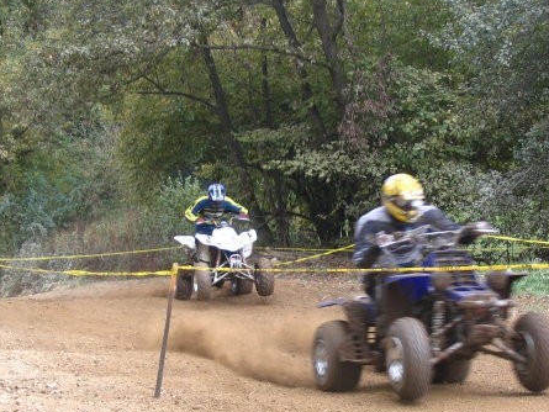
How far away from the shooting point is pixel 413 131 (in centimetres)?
2134

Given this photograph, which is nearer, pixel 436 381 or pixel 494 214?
pixel 436 381

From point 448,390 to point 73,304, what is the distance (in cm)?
935

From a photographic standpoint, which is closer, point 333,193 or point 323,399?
point 323,399

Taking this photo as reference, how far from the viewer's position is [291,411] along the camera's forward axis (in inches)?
317

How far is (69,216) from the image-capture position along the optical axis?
109 feet

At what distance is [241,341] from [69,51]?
10345mm

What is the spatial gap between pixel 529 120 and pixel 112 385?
43.5 feet

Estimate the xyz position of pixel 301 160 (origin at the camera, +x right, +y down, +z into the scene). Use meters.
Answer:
(0.62, -1.03, 21.80)

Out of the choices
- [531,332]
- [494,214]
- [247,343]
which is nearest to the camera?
[531,332]

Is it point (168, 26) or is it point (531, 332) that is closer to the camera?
point (531, 332)

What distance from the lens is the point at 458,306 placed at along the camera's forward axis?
8241 millimetres

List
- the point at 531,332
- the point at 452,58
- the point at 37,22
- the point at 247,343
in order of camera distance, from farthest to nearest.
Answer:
1. the point at 37,22
2. the point at 452,58
3. the point at 247,343
4. the point at 531,332

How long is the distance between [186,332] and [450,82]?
1333 cm

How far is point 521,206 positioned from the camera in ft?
57.8

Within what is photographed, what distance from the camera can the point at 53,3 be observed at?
2274 centimetres

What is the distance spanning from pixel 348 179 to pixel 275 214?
194 inches

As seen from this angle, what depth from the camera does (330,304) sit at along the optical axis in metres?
9.48

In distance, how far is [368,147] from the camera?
70.0 feet

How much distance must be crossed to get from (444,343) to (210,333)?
170 inches

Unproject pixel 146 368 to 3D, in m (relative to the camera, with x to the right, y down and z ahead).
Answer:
(-1.41, 1.78, 10.40)

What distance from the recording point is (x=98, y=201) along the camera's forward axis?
34.4 meters

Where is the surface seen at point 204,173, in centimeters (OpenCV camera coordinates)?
(-208, -96, 2820)
